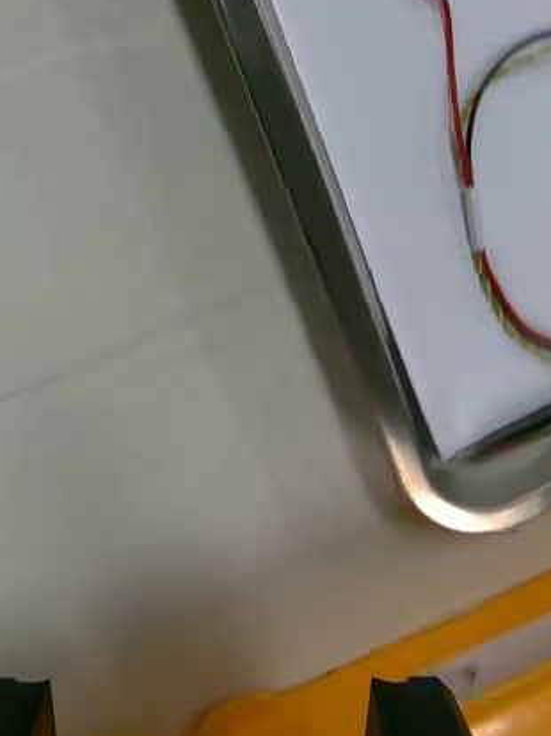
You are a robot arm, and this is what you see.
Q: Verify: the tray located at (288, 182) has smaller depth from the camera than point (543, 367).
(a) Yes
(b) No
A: a
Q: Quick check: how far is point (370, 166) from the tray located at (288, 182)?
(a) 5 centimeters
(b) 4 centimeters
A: b
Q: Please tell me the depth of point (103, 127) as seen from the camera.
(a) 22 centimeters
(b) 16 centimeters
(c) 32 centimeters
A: a
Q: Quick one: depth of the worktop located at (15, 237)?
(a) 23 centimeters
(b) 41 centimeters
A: a
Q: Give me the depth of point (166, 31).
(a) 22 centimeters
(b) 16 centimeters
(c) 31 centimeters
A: a
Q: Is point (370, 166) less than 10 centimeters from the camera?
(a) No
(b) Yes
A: a
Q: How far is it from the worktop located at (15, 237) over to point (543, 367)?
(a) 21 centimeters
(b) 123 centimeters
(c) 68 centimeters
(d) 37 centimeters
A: a
